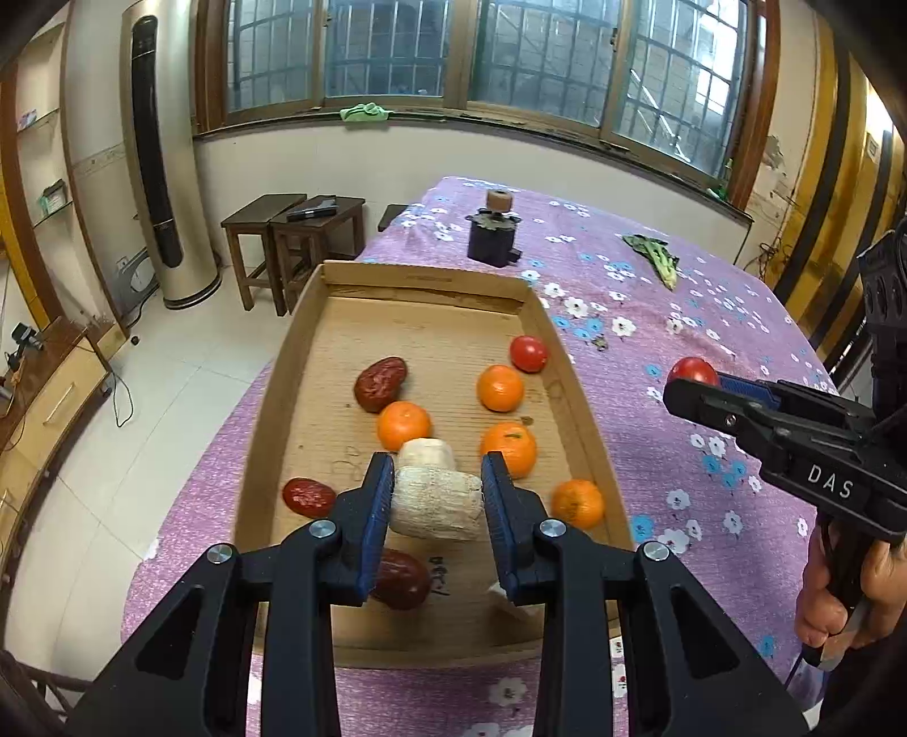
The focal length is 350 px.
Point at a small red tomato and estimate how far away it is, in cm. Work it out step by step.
Pixel: (529, 353)
Endpoints: (508, 354), (547, 354)
Size in the image = 547 - 508 = 39 px
Real size ~ 3.2 cm
Depth = focal length * real size / size in the image = 350 * 3.2 / 39 = 28.7 cm
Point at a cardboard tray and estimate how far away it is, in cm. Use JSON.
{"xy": [423, 281], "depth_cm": 31.8}
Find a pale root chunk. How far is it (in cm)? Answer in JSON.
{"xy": [435, 503], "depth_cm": 10.4}
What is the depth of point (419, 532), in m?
0.106
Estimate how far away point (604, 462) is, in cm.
19.7
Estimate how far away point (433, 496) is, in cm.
10.6
